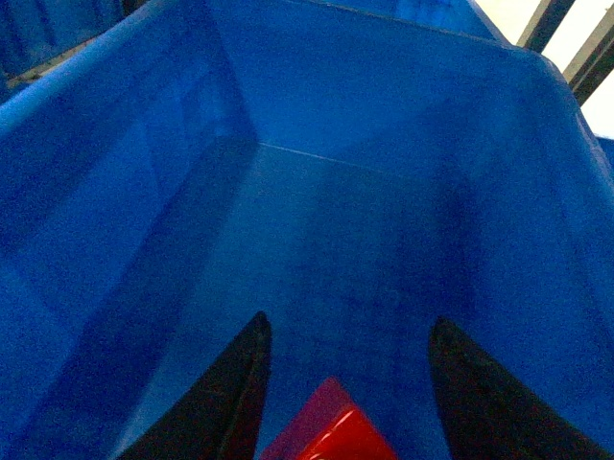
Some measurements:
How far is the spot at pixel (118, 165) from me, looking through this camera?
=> 26.5cm
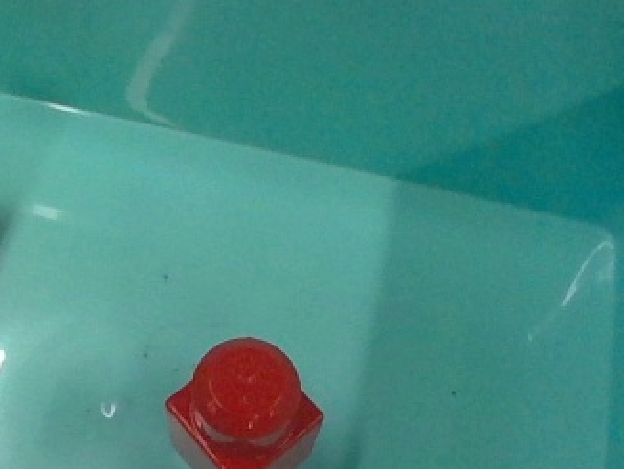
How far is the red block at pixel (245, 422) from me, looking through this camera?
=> 17.4cm
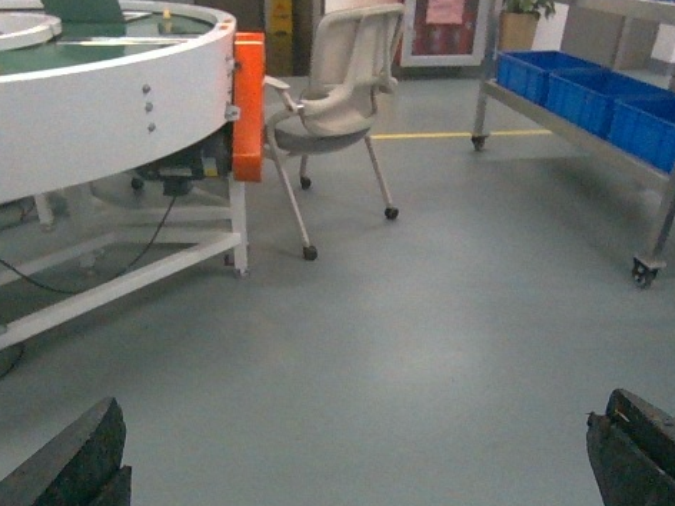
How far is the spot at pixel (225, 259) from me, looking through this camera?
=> 215.1cm
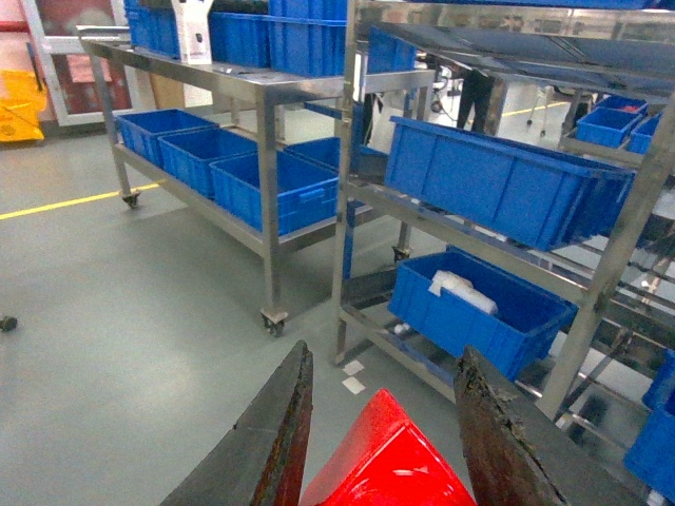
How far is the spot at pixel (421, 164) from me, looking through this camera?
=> 101.2cm
